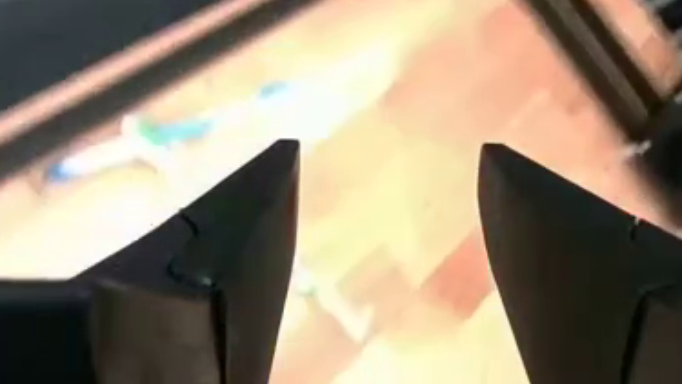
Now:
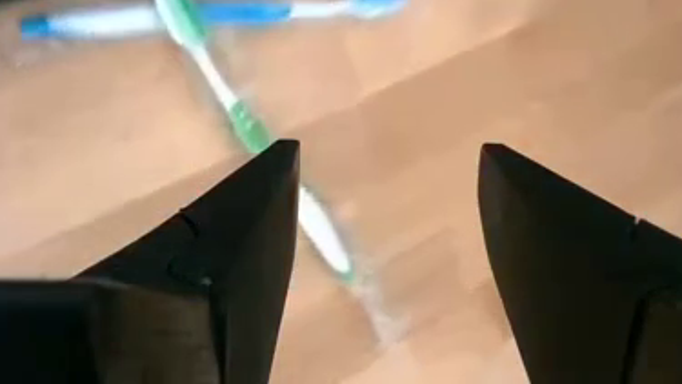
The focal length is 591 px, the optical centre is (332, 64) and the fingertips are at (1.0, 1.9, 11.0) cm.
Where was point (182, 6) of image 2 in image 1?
[146, 129]
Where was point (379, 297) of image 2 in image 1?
[343, 304]
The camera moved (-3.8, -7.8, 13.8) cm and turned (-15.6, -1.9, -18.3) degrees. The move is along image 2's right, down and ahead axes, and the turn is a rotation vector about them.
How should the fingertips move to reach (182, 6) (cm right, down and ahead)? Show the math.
Match in image 1: (146, 129)
Lens distortion: small
Without the rotation = (146, 129) rotated by (15.6, 1.9, 18.3) degrees = (178, -90)
Disparity in y = -90 − 6 = -96 px
Pixels from centre = -90 − 64 = -154 px
Depth = (focal length × move down − pixels from centre × move ahead) ÷ disparity = (591 × (-7.8) − (-154) × 13.8) ÷ (-96) = (-4609.8 − (-2125.2)) ÷ (-96) = -2484.6 ÷ (-96) = 25.9 cm
Right of the camera = (x − centre x) × depth ÷ focal length = (182 − 332) × 25.9 ÷ 591 = -6.6 cm
Down from the camera = (y − centre y) × depth ÷ focal length = (6 − 64) × 25.9 ÷ 591 = -2.5 cm
Offset = (right, down, depth) − fingertips = (-6.6, -2.5, 25.9) − (1.0, 1.9, 11.0) = (-7.6, -4.4, 14.9) cm
Between the fingers? no
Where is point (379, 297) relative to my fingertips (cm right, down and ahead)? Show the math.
Match in image 1: (343, 304)
Lens distortion: small
Without the rotation = (343, 304) rotated by (15.6, 1.9, 18.3) degrees = (315, 129)
Disparity in y = 129 − 297 = -168 px
Pixels from centre = 129 − 64 = 65 px
Depth = (focal length × move down − pixels from centre × move ahead) ÷ disparity = (591 × (-7.8) − 65 × 13.8) ÷ (-168) = (-4609.8 − 897) ÷ (-168) = -5506.8 ÷ (-168) = 32.8 cm
Right of the camera = (x − centre x) × depth ÷ focal length = (379 − 332) × 32.8 ÷ 591 = 2.6 cm
Down from the camera = (y − centre y) × depth ÷ focal length = (297 − 64) × 32.8 ÷ 591 = 12.9 cm
Offset = (right, down, depth) − fingertips = (2.6, 12.9, 32.8) − (1.0, 1.9, 11.0) = (1.6, 11.0, 21.8) cm
Between the fingers? no
